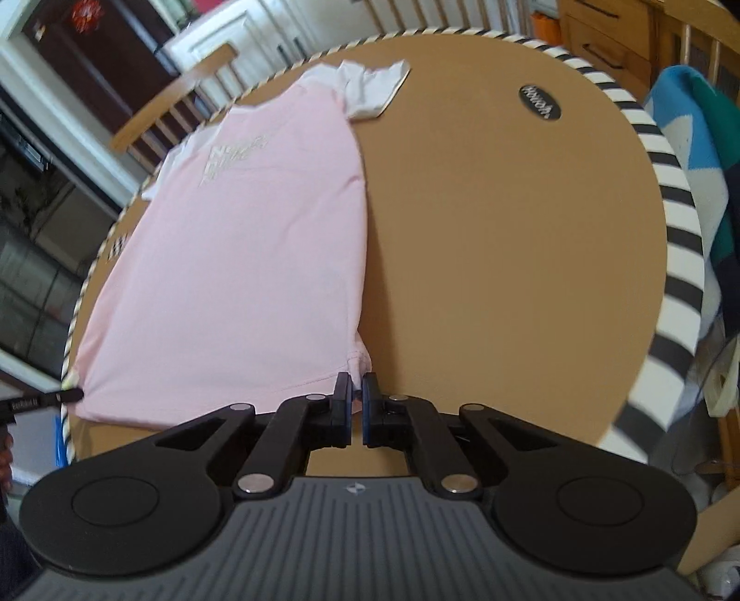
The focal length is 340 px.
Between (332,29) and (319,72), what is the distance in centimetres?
74.9

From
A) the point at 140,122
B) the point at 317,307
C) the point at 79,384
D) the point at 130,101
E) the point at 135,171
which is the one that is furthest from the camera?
the point at 135,171

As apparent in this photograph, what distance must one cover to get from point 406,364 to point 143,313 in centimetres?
25.8

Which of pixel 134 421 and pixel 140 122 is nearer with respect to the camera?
pixel 134 421

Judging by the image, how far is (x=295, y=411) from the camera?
8.5 centimetres

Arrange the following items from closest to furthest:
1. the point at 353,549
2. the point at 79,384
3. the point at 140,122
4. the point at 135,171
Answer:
the point at 353,549
the point at 79,384
the point at 140,122
the point at 135,171

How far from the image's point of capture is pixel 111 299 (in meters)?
0.340

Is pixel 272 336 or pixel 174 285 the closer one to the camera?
pixel 272 336

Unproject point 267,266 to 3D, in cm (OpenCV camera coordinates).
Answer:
(-6.8, -2.3, 25.5)

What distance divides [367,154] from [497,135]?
0.137 meters

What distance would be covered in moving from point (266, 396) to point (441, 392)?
107mm

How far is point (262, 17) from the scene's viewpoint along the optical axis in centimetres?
87.9

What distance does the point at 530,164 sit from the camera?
0.253m

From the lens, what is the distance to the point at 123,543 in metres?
0.032

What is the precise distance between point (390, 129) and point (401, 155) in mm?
56

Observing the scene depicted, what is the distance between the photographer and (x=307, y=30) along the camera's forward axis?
0.940 metres

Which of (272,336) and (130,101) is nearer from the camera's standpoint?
(272,336)

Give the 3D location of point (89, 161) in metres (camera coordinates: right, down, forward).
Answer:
(-1.667, -0.843, 1.515)

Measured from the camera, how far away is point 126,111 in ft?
4.912

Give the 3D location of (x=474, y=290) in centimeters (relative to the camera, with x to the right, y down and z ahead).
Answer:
(8.1, -0.4, 22.1)

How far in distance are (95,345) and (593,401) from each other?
0.461 metres

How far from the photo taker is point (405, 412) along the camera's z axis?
0.092 metres

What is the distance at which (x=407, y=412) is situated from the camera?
88 millimetres
